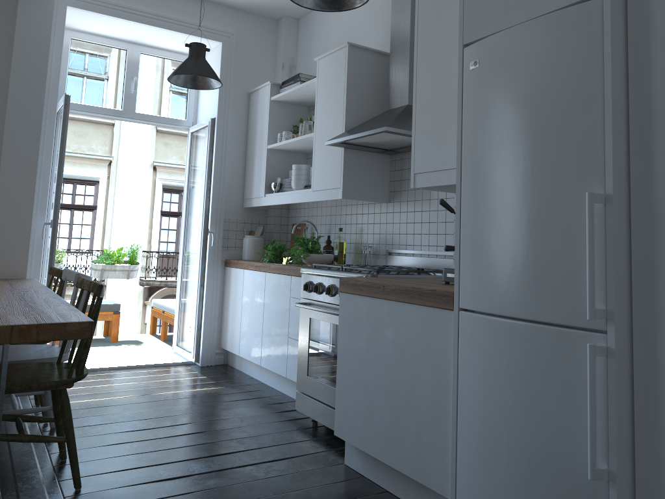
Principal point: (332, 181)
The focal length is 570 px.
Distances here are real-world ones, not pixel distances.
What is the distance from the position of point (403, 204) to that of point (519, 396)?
2014 millimetres

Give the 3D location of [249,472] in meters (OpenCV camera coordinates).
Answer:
(-0.38, 1.31, 2.58)

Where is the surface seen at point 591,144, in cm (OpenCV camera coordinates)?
(77, -11, 169)

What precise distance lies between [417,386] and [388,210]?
1.75 metres

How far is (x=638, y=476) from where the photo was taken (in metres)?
1.56

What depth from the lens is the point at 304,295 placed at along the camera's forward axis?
341 centimetres

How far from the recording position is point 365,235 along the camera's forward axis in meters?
4.06

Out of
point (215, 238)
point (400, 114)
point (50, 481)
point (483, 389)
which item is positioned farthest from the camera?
point (215, 238)

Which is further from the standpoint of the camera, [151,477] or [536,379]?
[151,477]

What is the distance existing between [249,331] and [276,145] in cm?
145

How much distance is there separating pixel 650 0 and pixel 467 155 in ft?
2.49

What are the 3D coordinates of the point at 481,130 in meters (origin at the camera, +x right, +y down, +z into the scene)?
(0.54, -0.18, 2.06)

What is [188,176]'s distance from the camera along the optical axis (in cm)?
520

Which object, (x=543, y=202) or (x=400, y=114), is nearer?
(x=543, y=202)

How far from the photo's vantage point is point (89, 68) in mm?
26963

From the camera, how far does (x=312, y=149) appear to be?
468 cm

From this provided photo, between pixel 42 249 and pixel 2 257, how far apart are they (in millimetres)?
312

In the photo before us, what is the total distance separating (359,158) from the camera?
12.4 ft

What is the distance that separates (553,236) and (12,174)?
3.60 m

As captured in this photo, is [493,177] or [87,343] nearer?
[493,177]

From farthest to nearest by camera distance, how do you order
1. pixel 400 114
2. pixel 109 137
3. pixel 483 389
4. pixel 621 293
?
pixel 109 137 → pixel 400 114 → pixel 483 389 → pixel 621 293

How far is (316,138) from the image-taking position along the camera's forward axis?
13.2 ft

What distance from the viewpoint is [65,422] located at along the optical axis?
7.66 feet
